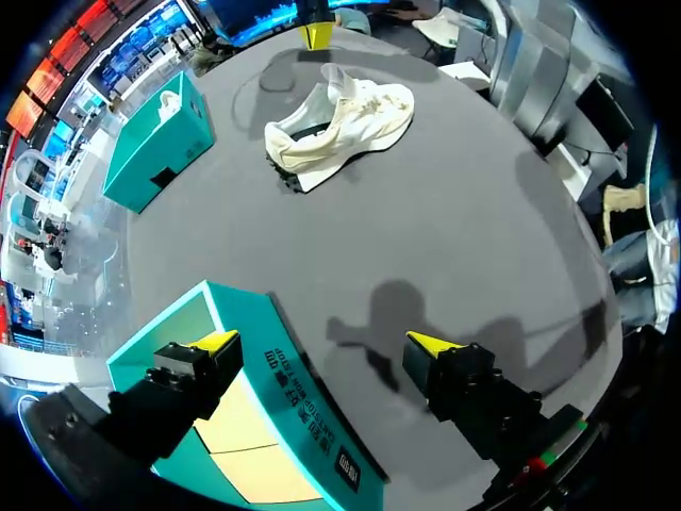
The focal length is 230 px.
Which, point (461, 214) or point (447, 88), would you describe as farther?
point (447, 88)

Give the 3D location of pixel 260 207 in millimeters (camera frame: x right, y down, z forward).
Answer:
(-125, -82, 364)

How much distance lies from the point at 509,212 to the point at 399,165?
20.5 centimetres

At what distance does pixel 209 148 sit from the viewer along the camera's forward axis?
44.0cm

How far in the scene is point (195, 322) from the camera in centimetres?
23.3

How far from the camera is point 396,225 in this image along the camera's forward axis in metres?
0.315

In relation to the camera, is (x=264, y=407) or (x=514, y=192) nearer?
(x=264, y=407)

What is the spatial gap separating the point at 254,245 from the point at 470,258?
0.331 m

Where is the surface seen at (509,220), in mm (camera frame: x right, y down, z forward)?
(286, -56, 282)

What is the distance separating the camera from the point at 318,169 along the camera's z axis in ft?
1.083

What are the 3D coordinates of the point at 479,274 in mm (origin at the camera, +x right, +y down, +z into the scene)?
(209, 27, 275)

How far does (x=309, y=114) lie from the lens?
30.4 cm

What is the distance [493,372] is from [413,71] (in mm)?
630

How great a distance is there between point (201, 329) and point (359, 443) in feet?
0.915

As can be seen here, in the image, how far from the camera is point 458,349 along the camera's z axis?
0.242 ft

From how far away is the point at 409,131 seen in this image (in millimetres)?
354

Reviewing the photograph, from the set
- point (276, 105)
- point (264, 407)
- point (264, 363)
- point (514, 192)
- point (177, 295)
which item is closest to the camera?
point (264, 407)

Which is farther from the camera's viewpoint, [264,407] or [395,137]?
[395,137]

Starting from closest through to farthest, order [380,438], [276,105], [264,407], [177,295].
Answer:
[264,407] → [380,438] → [177,295] → [276,105]

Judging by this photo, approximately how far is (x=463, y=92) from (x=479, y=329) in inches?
20.26

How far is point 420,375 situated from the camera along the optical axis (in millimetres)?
84

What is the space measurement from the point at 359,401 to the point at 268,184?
0.375m

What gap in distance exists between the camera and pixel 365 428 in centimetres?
24.7
